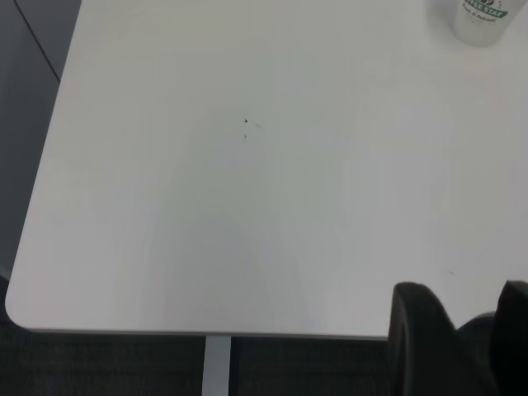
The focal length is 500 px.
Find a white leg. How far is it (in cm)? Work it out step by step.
Pixel: (215, 384)
Edge pixels: (204, 365), (228, 366)
Size in pixels = sqrt((228 - 204)**2 + (366 - 365)**2) = 24 px
Actual size ~ 5.9 cm
Distance from the camera = focal length * actual size / size in pixels = 500 * 5.9 / 24 = 122.9 cm
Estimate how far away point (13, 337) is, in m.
1.27
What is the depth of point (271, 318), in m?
0.47
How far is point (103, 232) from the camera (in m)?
0.51
